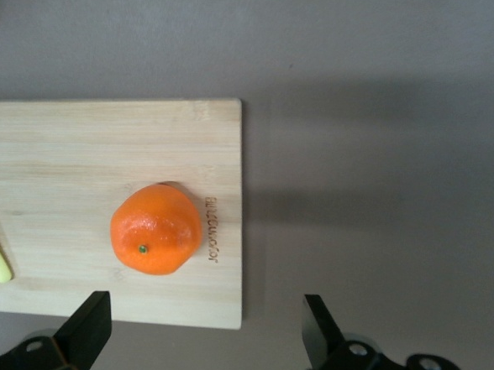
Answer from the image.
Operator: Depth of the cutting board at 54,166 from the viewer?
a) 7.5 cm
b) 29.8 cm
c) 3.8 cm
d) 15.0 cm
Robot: b) 29.8 cm
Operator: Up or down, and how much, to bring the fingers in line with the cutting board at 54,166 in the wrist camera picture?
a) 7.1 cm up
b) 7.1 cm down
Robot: a) 7.1 cm up
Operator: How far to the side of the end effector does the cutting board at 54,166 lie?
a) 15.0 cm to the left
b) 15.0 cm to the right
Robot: a) 15.0 cm to the left
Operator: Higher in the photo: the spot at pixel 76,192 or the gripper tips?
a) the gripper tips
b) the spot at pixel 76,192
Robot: b) the spot at pixel 76,192
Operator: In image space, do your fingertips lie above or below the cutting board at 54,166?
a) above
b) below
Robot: b) below
